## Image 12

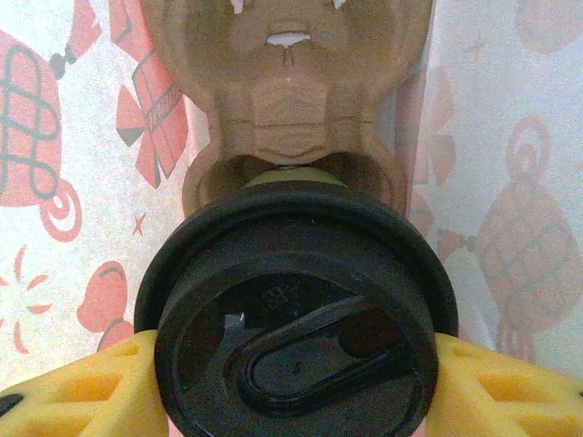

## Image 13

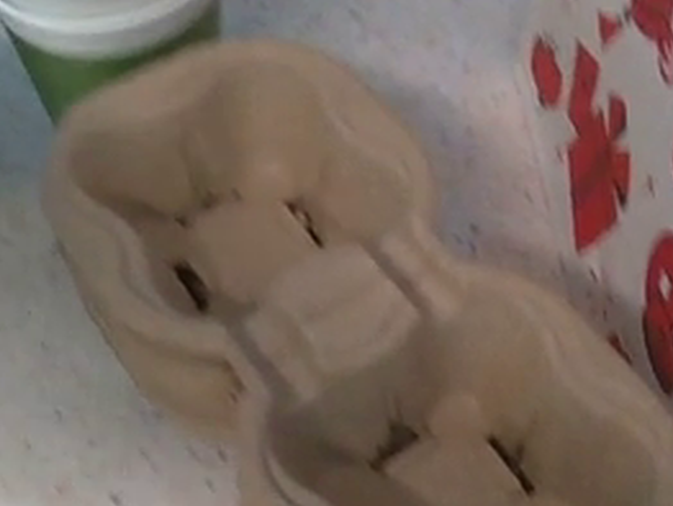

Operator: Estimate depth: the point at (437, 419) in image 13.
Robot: 30.0cm
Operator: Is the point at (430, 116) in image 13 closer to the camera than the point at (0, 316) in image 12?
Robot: no
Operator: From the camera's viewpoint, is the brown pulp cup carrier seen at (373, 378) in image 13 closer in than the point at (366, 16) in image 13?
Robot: yes
